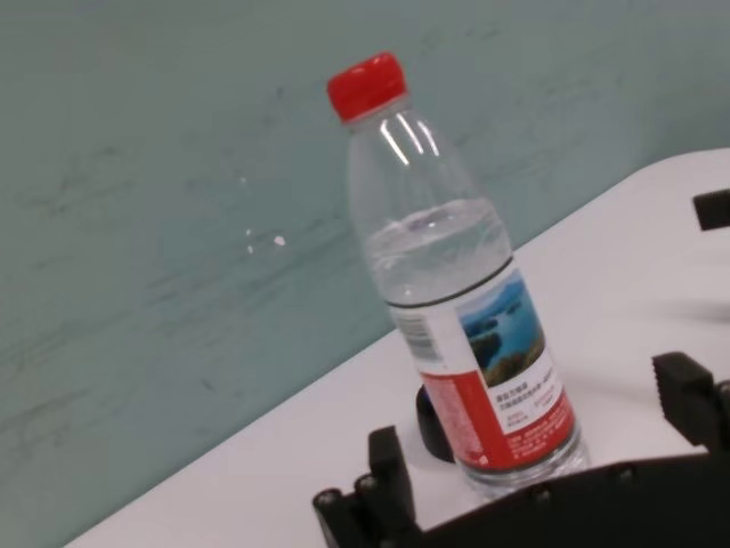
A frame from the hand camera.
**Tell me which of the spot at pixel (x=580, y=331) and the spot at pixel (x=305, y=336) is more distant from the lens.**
The spot at pixel (x=305, y=336)

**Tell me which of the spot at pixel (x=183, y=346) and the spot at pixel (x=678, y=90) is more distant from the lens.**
The spot at pixel (x=678, y=90)

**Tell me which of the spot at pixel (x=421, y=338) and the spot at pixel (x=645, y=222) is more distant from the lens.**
The spot at pixel (x=645, y=222)

